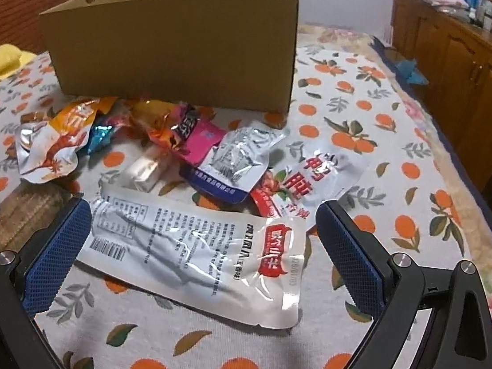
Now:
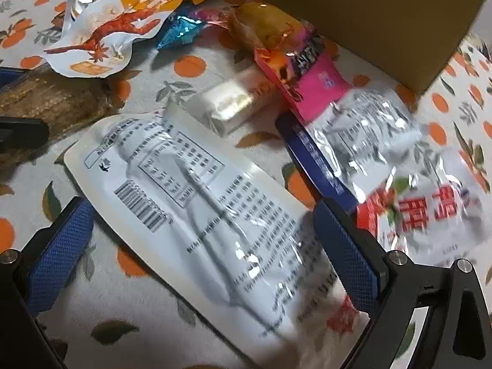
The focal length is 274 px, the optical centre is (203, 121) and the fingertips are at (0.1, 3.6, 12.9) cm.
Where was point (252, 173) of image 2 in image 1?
[171, 205]
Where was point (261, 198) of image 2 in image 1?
[178, 216]
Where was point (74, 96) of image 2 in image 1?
[50, 198]
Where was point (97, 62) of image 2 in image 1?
[57, 172]
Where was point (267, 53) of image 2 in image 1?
[157, 132]
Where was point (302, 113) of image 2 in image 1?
[192, 160]
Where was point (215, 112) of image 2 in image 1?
[136, 178]
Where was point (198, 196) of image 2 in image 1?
[137, 228]
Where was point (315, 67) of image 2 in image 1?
[196, 129]
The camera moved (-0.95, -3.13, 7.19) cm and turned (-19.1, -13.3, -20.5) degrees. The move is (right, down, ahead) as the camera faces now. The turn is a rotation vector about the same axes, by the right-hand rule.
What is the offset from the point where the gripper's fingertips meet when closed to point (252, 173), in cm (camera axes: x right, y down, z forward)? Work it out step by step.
Match in image 1: (171, 205)
Lens distortion: small
With the camera's turn undone = (171, 205) rotated by (19.1, 13.3, 20.5) degrees = (224, 108)
Disparity in y = 108 - 173 = -65 px
Pixels from centre = 108 - 121 = -13 px
Depth = (focal length × move down - pixels from centre × move ahead) / disparity = (274 × (-3.13) - (-13) × 7.19) / (-65) = (-857.62 - (-93.47)) / (-65) = -764.15 / (-65) = 11.8 cm
Right of the camera = (x - centre x) × depth / focal length = (252 - 203) × 11.8 / 274 = 2.1 cm
Down from the camera = (y - centre y) × depth / focal length = (173 - 121) × 11.8 / 274 = 2.2 cm
Offset = (right, down, depth) - fingertips = (2.1, 2.2, 11.8) - (0.1, 3.6, 12.9) = (2.0, -1.4, -1.1) cm
Would closing now pinch that exact spot? maybe
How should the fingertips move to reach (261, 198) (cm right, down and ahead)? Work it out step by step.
Match in image 1: (178, 216)
Lens distortion: small
With the camera's turn undone = (178, 216) rotated by (19.1, 13.3, 20.5) degrees = (227, 120)
Disparity in y = 120 - 198 = -78 px
Pixels from centre = 120 - 121 = -1 px
Depth = (focal length × move down - pixels from centre × move ahead) / disparity = (274 × (-3.13) - (-1) × 7.19) / (-78) = (-857.62 - (-7.19)) / (-78) = -850.43 / (-78) = 10.9 cm
Right of the camera ≈ 2.4 cm
Down from the camera ≈ 3.2 cm
Offset = (right, down, depth) - fingertips = (2.4, 3.2, 10.9) - (0.1, 3.6, 12.9) = (2.3, -0.4, -2.0) cm
Would closing now pinch that exact spot? maybe
